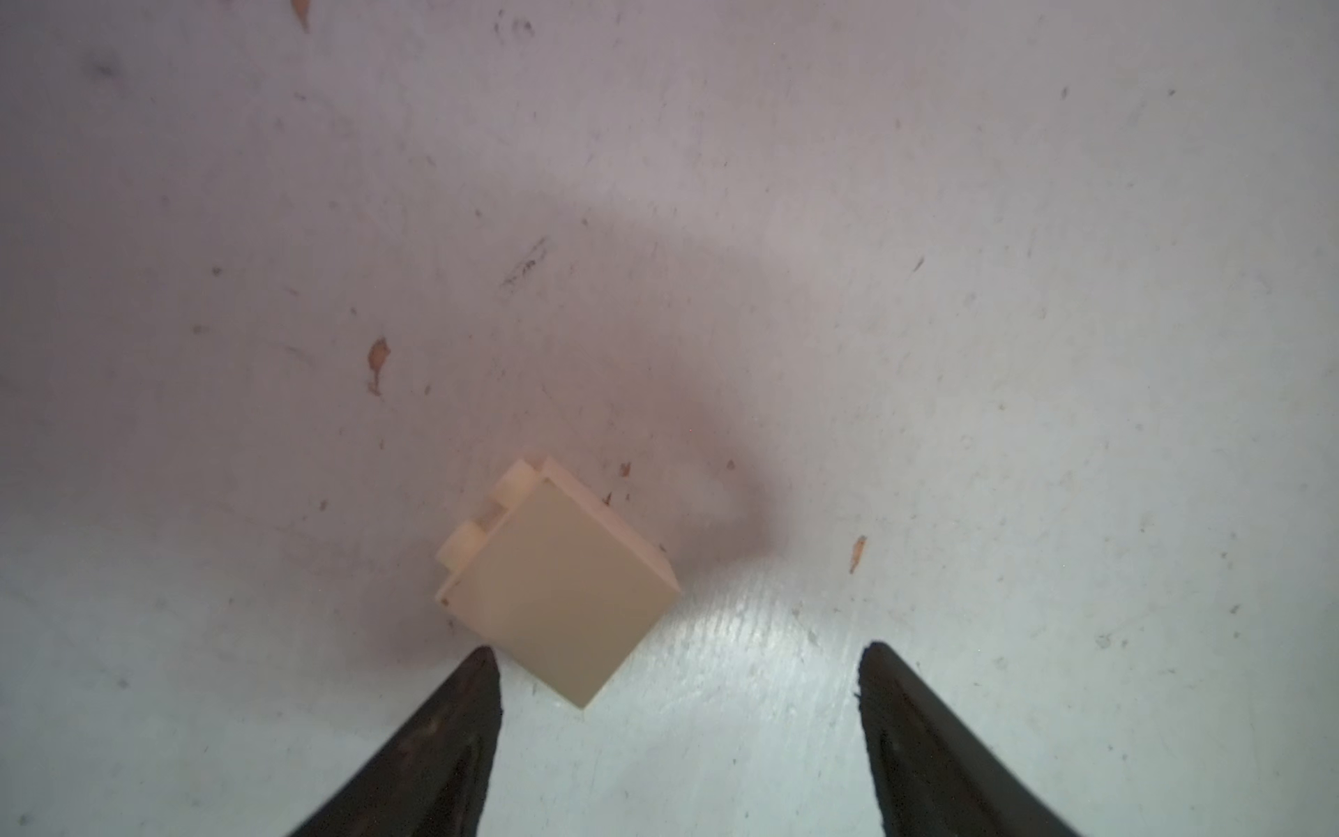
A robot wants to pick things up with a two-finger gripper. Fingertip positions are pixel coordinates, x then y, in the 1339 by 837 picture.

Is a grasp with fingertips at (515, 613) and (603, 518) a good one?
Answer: No

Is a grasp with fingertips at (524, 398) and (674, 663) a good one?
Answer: Yes

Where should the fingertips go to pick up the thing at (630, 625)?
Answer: [[475, 663], [643, 469]]

